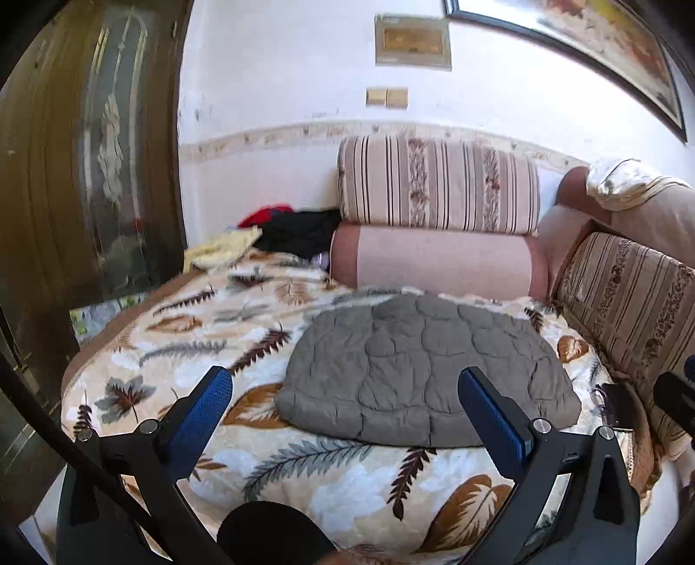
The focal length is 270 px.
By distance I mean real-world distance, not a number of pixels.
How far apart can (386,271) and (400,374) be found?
534mm

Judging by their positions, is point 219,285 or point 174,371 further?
point 219,285

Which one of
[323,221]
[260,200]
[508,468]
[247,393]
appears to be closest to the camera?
[508,468]

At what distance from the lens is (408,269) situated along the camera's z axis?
0.865m

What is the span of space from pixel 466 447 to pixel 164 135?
5.265 ft

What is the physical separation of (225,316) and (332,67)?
3.599ft

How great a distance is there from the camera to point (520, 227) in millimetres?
831

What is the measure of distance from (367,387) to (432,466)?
163 millimetres

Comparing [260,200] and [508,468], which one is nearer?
[508,468]

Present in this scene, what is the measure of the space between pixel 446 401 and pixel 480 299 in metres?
0.592

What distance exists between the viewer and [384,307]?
1.798 feet

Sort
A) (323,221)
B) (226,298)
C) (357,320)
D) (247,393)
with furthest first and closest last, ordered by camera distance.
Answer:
(323,221) → (226,298) → (357,320) → (247,393)

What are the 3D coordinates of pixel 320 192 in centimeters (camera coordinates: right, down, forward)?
(-11.1, -42.5, 110.6)

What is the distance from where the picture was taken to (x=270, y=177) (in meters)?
1.118

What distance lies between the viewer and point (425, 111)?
2.913 feet

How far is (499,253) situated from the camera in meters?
0.816

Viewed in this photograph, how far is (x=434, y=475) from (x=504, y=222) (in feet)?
2.856

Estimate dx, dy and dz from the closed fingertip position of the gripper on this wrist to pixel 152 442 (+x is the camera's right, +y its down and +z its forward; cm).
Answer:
(-5.9, 1.2, -7.5)

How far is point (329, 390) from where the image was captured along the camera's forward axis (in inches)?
14.67

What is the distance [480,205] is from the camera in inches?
32.68

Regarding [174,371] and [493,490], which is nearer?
[493,490]

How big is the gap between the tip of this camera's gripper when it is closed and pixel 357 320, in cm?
41.0

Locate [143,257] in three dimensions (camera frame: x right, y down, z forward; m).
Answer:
(-0.968, -0.156, 1.008)

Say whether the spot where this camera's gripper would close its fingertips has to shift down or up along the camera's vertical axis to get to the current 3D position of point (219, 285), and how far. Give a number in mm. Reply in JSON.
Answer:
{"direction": "up", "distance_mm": 52}

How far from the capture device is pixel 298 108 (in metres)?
0.970

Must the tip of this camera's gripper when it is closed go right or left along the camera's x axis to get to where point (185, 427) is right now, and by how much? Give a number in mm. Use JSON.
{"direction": "left", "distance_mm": 53}

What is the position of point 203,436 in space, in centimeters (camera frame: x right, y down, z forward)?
(-5.4, 5.5, 7.9)
